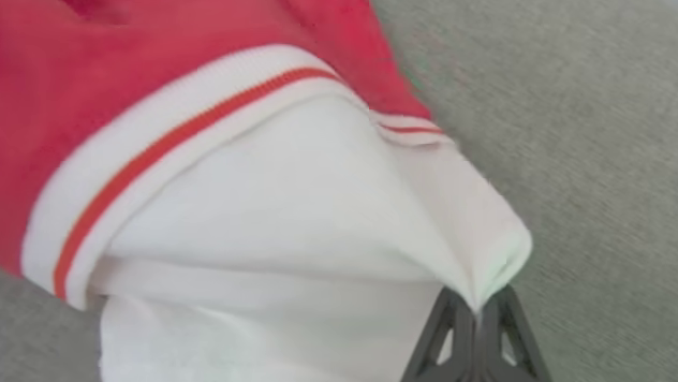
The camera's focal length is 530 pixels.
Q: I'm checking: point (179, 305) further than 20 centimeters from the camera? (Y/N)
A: N
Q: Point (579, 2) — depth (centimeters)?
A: about 22 centimeters
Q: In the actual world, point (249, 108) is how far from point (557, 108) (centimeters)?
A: about 13 centimeters
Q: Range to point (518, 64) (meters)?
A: about 0.20 meters
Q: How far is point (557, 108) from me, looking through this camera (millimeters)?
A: about 198 millimeters
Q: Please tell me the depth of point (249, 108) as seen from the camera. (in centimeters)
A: about 12 centimeters
